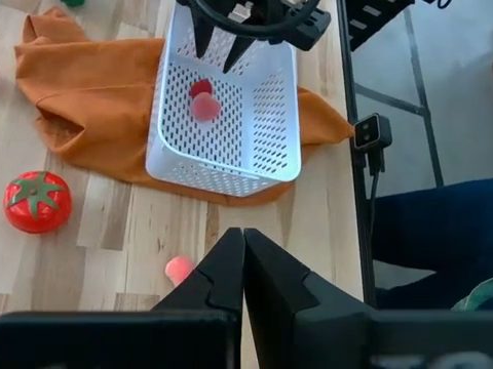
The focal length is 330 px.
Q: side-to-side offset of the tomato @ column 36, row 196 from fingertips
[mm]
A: Roughly 161 millimeters to the left for the tomato @ column 36, row 196.
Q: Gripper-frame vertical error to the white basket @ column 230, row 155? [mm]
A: In the end effector's frame, the vertical correction needed to align with the white basket @ column 230, row 155 is 47 millimeters down.
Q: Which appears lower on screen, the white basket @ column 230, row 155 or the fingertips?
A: In the picture, the fingertips appear lower than the white basket @ column 230, row 155.
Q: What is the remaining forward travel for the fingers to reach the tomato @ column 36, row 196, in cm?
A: That'd be 15.8 centimeters.
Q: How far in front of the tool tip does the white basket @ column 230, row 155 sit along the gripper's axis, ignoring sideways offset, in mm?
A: Around 302 millimeters to go.
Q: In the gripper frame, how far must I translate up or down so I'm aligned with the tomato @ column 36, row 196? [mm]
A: The TCP, moving up or down in the gripper frame to center on the tomato @ column 36, row 196, needs to go 45 millimeters down.
